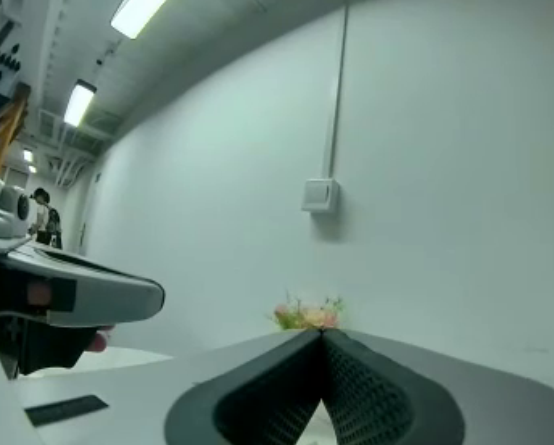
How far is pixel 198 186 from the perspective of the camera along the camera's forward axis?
3.693 feet

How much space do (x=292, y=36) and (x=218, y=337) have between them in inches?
51.25

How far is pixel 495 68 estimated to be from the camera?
1.305ft

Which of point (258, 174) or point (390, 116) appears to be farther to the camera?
point (258, 174)

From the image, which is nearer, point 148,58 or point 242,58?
point 242,58

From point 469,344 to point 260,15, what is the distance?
73.35 inches

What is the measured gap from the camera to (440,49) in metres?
0.504

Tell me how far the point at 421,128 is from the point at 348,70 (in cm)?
35.6

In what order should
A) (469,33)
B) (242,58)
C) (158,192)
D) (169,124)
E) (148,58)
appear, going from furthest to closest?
(148,58) > (169,124) > (158,192) > (242,58) > (469,33)

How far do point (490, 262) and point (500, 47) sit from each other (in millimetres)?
579

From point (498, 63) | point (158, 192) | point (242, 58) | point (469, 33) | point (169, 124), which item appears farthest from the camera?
point (169, 124)

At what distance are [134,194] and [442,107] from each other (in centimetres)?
198.0

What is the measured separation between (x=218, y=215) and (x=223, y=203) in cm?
4.9

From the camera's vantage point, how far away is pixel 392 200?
53.4 centimetres

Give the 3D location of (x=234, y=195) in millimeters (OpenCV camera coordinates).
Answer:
(-163, -100, 930)

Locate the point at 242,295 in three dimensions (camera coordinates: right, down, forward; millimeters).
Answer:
(-117, 239, 793)

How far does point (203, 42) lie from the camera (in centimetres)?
165.8

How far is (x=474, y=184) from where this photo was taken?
0.413 m

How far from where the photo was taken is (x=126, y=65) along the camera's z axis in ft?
6.634

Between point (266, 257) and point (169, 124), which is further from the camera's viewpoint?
point (169, 124)

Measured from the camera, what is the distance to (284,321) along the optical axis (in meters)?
0.537

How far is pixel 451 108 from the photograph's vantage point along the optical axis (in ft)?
1.534

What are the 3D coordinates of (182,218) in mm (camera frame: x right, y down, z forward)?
(-451, -17, 1160)
